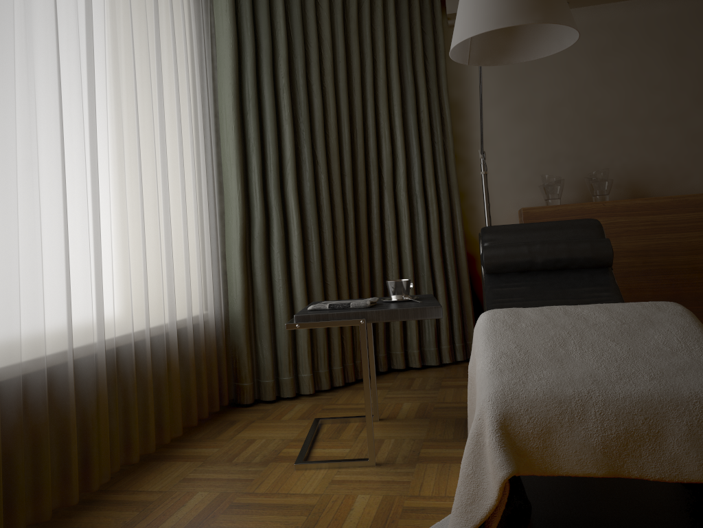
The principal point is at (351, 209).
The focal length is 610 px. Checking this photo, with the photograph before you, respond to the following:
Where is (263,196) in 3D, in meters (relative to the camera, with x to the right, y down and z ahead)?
(-0.45, -0.06, 3.06)

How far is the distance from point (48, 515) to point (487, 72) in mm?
3379

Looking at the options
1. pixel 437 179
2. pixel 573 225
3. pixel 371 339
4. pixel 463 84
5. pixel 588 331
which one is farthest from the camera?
pixel 463 84

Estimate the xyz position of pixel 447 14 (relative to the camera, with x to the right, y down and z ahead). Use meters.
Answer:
(0.61, -1.23, 3.85)

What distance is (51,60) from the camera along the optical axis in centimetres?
189

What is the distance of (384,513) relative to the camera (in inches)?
66.0

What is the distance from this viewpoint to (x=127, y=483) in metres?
2.05

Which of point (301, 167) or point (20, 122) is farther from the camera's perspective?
point (301, 167)

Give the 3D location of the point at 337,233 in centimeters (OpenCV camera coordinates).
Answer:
(-8, 13, 331)

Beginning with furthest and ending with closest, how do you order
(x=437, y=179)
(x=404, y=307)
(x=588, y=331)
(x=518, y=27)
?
1. (x=437, y=179)
2. (x=518, y=27)
3. (x=404, y=307)
4. (x=588, y=331)

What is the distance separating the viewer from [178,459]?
7.40 feet

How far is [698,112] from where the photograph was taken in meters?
3.71

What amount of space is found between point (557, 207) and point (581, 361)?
2.03m

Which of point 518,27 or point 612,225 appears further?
point 612,225

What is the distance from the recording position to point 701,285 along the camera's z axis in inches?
128

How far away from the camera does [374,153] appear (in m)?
3.52

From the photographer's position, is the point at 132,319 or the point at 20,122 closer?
the point at 20,122

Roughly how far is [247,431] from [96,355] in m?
0.84

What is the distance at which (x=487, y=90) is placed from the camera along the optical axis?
3990 mm

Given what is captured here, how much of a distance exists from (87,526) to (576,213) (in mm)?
2776

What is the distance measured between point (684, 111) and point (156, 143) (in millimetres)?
3123

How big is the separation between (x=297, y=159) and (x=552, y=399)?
6.81 feet

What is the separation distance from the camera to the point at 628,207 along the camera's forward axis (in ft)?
11.0
